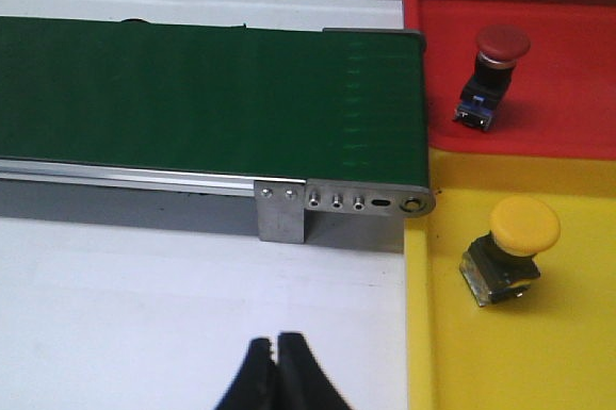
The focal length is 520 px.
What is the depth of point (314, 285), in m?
0.367
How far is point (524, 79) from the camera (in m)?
0.473
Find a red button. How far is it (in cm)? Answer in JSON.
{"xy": [503, 43], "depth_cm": 38.2}
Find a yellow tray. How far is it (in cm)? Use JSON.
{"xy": [513, 378], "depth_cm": 32.4}
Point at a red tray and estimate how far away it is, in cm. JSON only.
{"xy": [557, 108], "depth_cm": 45.0}
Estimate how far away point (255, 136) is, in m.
0.353
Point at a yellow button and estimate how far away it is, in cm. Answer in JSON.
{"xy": [524, 225], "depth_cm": 29.6}
